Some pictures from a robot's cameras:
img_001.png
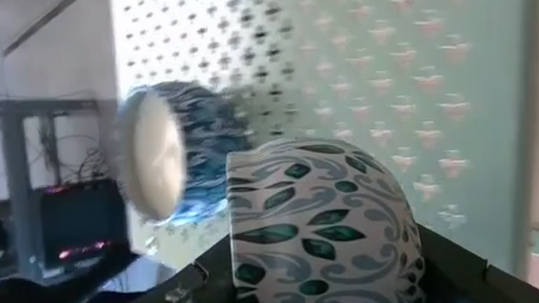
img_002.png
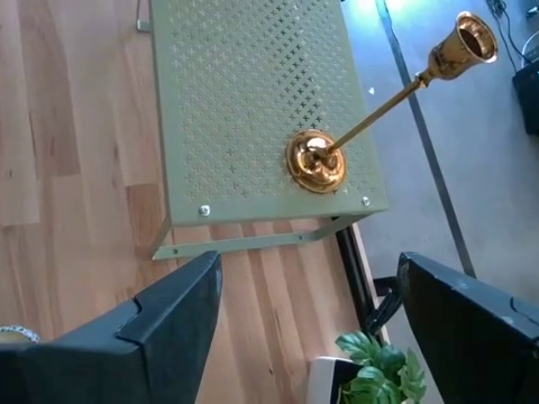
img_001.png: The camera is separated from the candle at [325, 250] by 67 millimeters.
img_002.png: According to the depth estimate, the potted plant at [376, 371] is 362 millimeters from the camera.
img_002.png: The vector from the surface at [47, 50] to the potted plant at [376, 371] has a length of 525 millimeters.
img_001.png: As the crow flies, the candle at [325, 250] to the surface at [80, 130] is 2967 millimeters.
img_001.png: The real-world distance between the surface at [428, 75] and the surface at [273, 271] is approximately 78 millimeters.
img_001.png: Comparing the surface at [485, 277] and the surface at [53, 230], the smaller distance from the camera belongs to the surface at [485, 277].
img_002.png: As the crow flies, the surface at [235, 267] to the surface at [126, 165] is 183 millimeters.
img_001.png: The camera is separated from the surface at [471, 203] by 107 millimeters.
